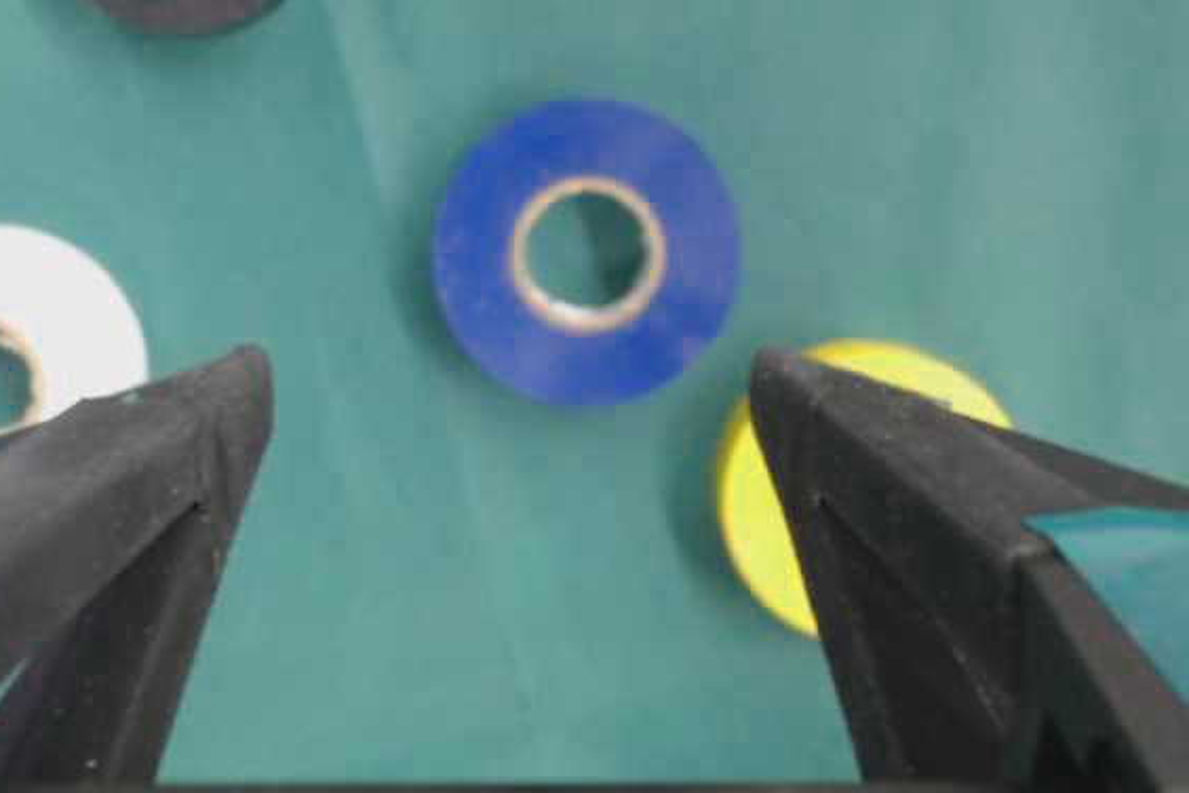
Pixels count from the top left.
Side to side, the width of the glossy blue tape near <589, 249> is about 7.5 cm.
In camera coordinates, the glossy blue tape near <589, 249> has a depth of 34.3 cm.
